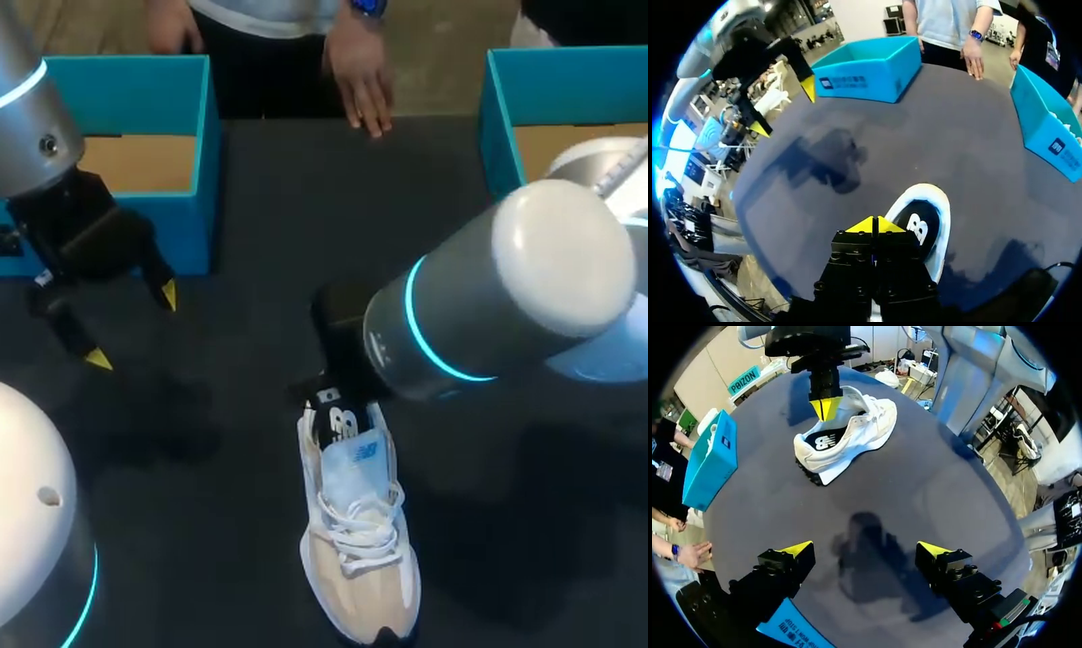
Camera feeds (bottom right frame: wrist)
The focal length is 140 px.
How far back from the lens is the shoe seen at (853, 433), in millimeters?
245 millimeters
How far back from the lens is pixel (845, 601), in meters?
0.228 meters
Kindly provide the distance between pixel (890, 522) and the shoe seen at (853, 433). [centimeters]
18.8 centimeters
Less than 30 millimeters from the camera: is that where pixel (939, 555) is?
nope
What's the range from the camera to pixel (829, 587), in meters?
0.239 meters
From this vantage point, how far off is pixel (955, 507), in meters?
0.286 meters
